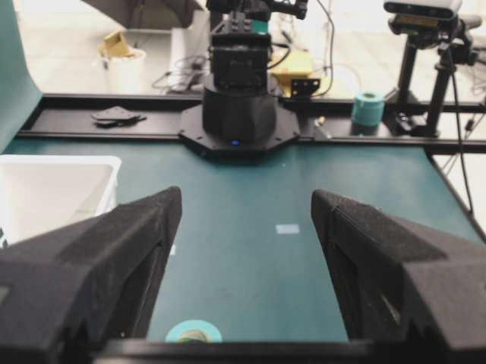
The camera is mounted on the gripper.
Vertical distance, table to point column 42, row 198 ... 83 mm
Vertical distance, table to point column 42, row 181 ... 104 mm
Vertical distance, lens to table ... 385 mm
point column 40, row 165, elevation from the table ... 123 mm
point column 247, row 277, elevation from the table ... 0 mm
